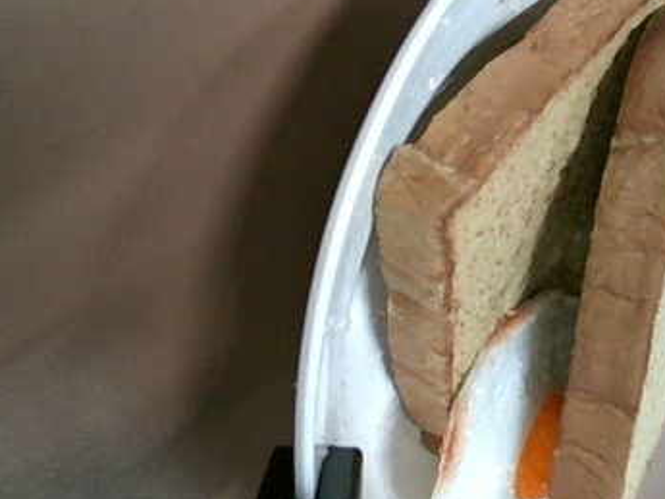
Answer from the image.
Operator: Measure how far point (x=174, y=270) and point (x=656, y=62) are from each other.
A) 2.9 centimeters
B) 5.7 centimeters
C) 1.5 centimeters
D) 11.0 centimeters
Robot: D) 11.0 centimeters
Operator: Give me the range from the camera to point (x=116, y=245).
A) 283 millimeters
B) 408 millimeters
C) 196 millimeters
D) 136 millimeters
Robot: D) 136 millimeters
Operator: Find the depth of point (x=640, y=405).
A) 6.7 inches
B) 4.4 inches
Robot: A) 6.7 inches
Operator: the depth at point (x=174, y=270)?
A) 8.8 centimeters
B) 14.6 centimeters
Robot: B) 14.6 centimeters
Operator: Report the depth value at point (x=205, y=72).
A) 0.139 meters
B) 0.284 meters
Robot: A) 0.139 meters
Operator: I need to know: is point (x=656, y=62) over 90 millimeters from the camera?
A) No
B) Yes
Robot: B) Yes
